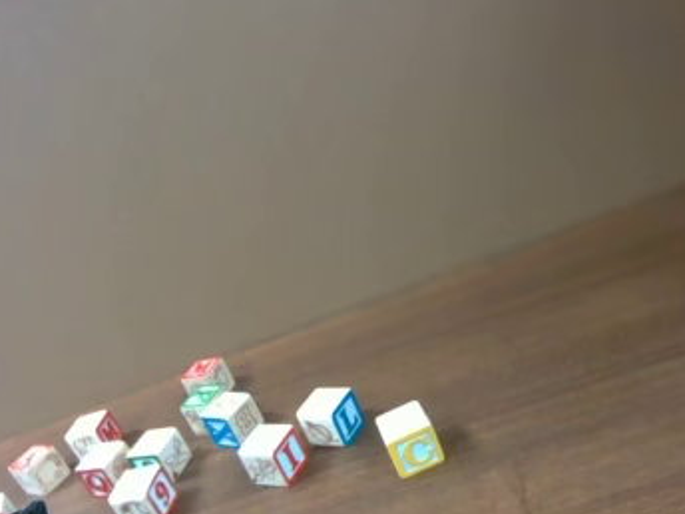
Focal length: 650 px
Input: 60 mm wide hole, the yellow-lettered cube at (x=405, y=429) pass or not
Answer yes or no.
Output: Yes.
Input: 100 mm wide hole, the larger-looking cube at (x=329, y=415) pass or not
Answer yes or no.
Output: Yes.
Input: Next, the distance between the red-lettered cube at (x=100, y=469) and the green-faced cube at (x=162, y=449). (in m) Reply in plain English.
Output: The distance of the red-lettered cube at (x=100, y=469) from the green-faced cube at (x=162, y=449) is about 0.053 m.
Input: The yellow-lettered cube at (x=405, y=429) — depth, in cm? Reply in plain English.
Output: From the lens, the yellow-lettered cube at (x=405, y=429) is about 38.5 cm away.
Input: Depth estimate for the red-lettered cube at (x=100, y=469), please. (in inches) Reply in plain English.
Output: The camera sees the red-lettered cube at (x=100, y=469) at a depth of 19.1 in.
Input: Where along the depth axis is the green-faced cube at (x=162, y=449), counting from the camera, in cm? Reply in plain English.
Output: Along the camera's viewing axis, the green-faced cube at (x=162, y=449) is 47.5 cm out.
